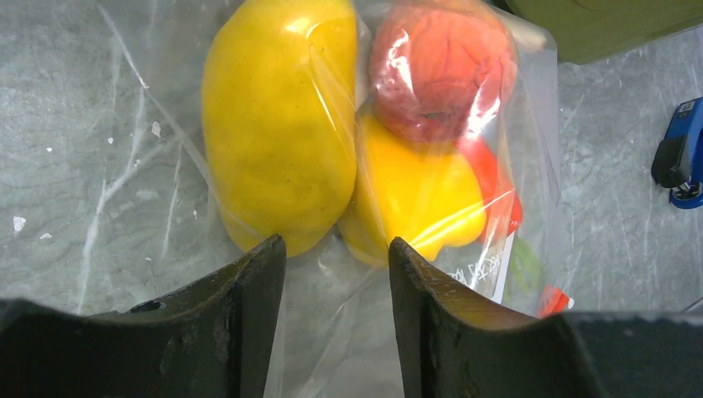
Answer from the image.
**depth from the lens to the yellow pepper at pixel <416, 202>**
The depth of the yellow pepper at pixel <416, 202> is 6.3 inches.

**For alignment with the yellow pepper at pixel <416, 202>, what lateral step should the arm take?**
Centering the tool tip on the yellow pepper at pixel <416, 202> calls for a sideways translation of 1.4 inches to the right.

